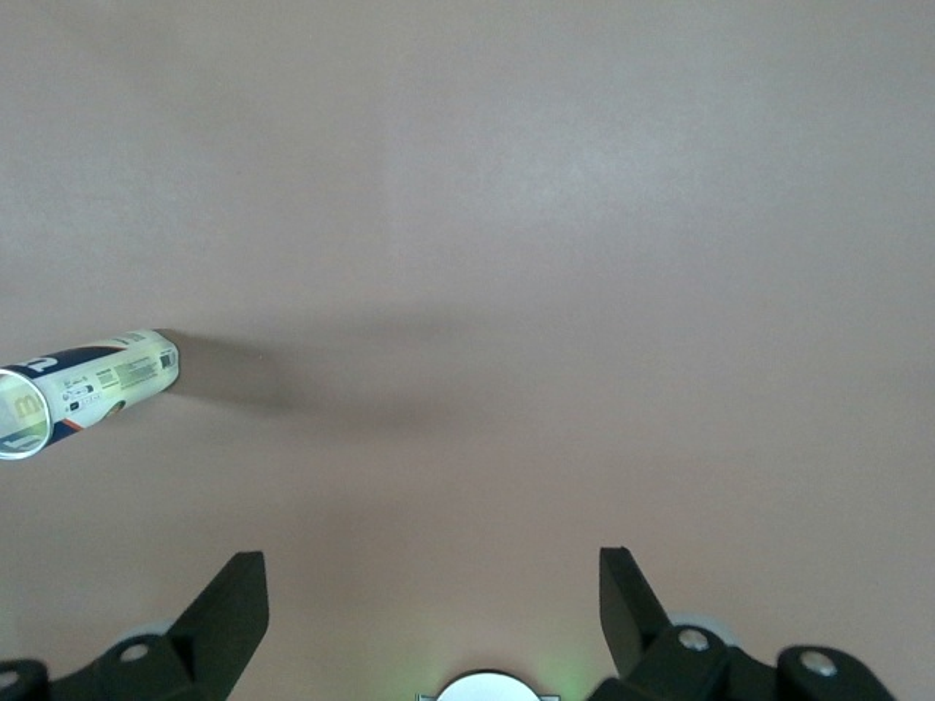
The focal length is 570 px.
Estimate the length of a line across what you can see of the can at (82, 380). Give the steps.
Physical span ≈ 7.5 cm
Edges: (73, 347), (94, 423)
Span in pixels = √((94 − 73)² + (423 − 347)²) = 79 px
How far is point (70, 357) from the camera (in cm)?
50.3
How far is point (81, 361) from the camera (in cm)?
50.1
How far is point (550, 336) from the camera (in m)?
0.63
